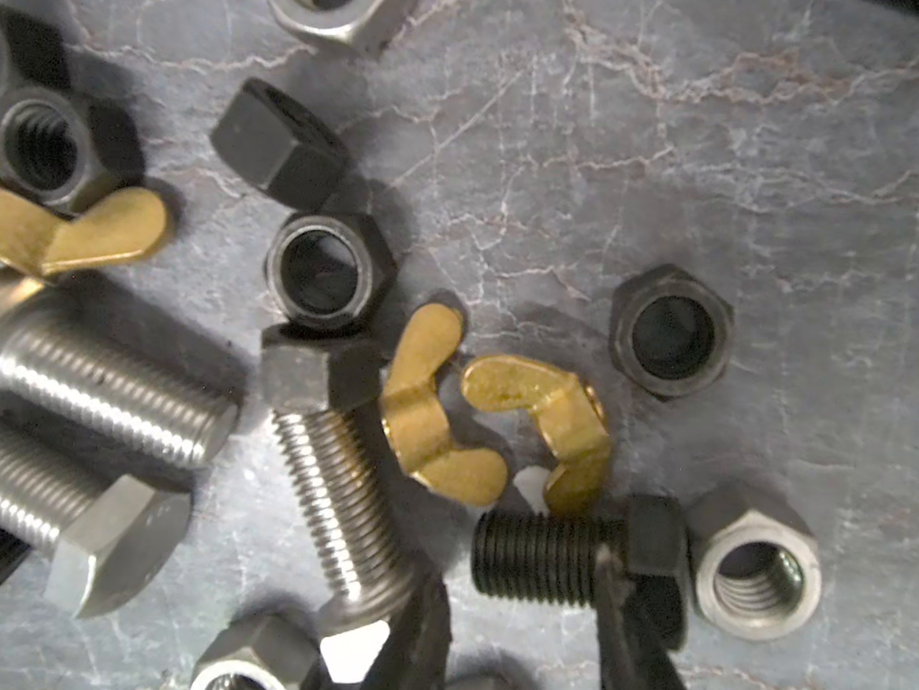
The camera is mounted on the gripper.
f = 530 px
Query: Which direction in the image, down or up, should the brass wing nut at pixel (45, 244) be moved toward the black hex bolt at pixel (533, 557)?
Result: down
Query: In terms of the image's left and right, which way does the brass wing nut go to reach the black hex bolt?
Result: right
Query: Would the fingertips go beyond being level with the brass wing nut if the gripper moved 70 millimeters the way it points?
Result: yes
